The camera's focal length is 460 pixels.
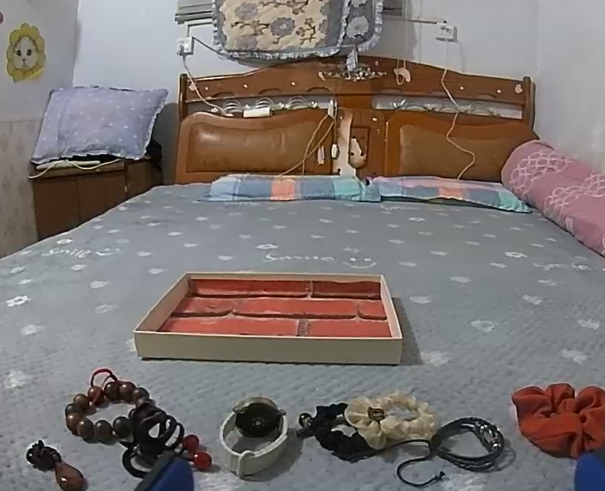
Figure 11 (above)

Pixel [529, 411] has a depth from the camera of 380 millimetres.
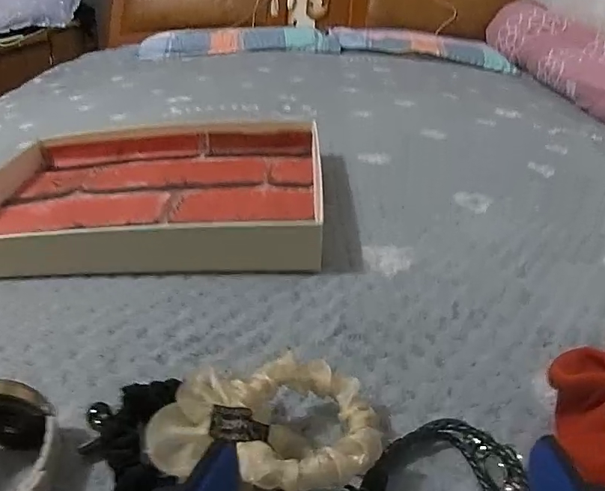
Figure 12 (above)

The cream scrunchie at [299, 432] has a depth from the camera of 188 millimetres.
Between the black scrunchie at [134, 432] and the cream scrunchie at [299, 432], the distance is 71 millimetres.
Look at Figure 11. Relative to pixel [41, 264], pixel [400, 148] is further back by 1156 millimetres.
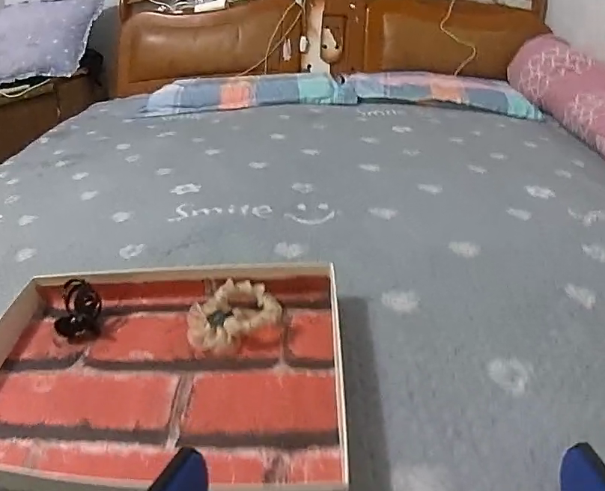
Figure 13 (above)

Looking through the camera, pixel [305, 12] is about 1677 millimetres away.
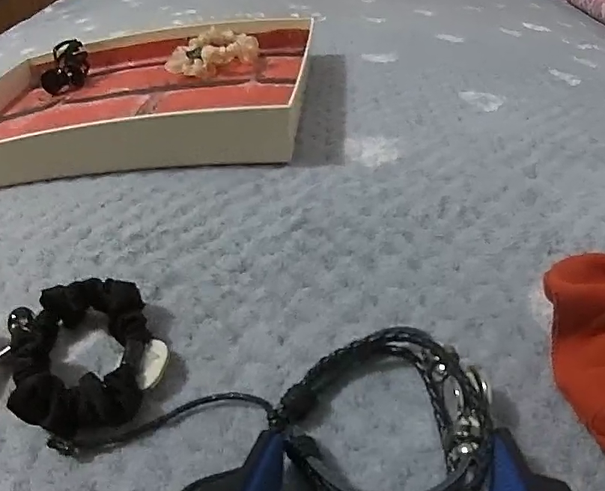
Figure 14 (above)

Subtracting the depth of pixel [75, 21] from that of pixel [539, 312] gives -680 millimetres.
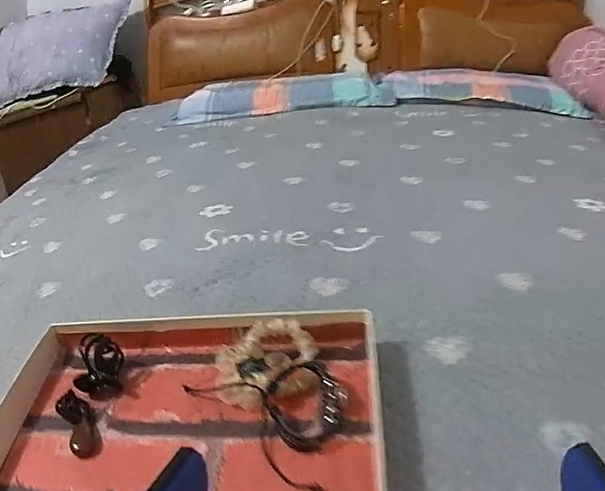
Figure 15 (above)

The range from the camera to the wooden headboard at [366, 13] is 1598 millimetres.
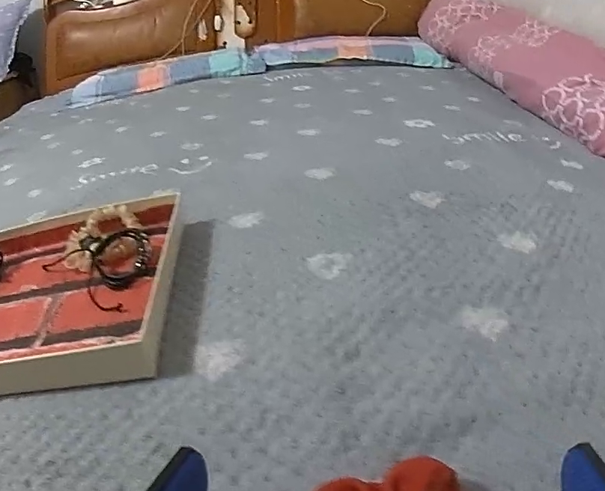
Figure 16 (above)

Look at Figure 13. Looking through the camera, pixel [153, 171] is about 871 millimetres away.
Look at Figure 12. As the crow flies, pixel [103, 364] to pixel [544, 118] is 840 millimetres.
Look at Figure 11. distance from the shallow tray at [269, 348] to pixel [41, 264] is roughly 741 millimetres
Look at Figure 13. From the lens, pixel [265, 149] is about 955 millimetres away.
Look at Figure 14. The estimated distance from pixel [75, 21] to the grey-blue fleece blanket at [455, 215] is 988 millimetres.
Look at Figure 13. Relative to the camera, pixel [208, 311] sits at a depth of 397 millimetres.
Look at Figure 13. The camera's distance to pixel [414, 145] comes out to 975 millimetres.
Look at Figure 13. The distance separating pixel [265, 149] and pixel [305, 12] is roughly 1028 millimetres.
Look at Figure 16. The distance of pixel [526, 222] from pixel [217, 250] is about 317 millimetres.
